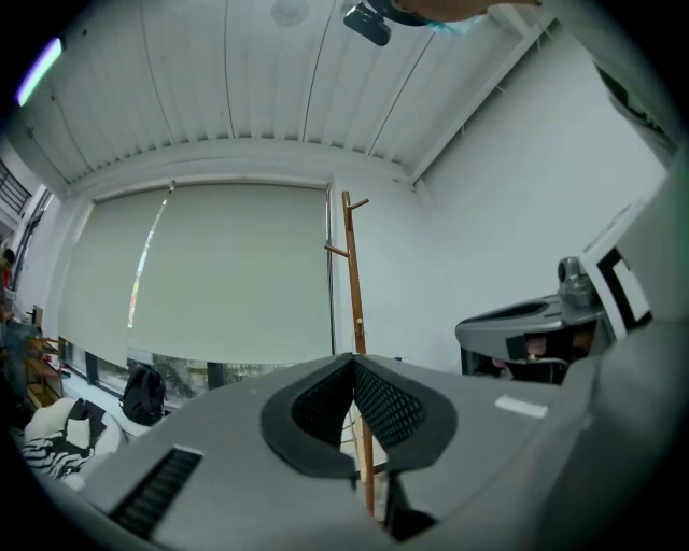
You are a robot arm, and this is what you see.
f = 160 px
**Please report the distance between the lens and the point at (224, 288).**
42.5 inches

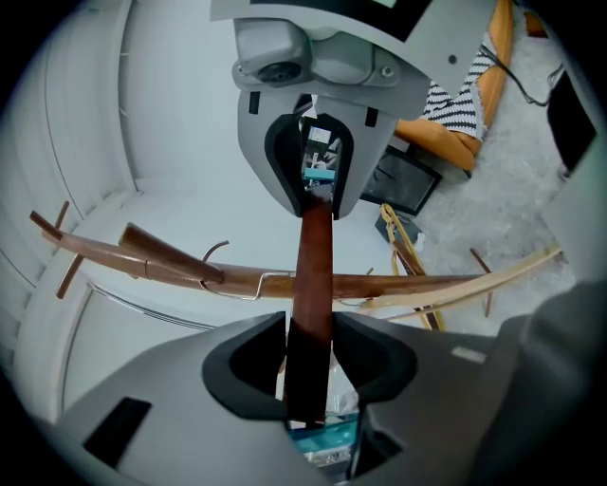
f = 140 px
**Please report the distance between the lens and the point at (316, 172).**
6.2 inches

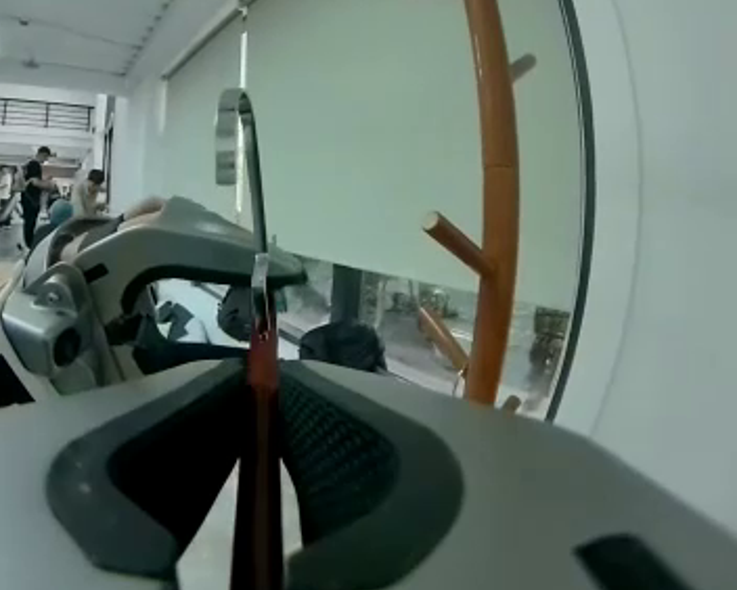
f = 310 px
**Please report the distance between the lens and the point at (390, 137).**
45.1 inches

